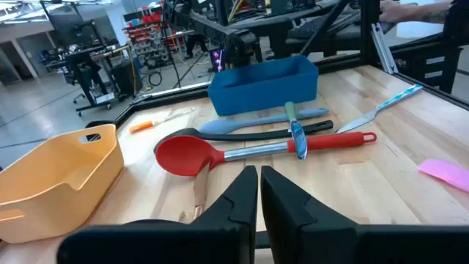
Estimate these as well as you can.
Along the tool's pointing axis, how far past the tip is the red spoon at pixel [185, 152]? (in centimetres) Around 25.4 centimetres.
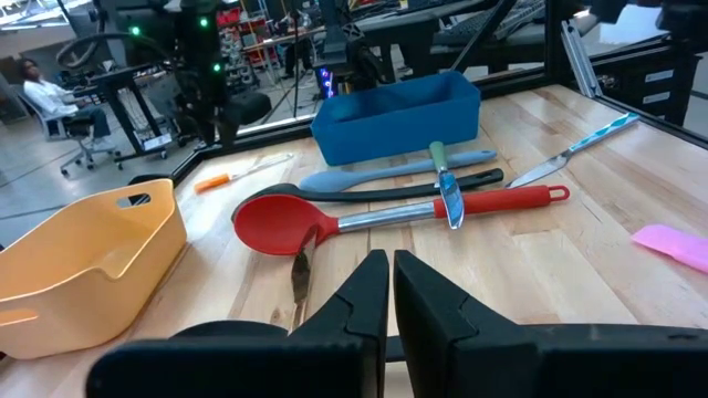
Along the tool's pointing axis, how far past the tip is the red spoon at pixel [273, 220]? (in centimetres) Around 25.5 centimetres.
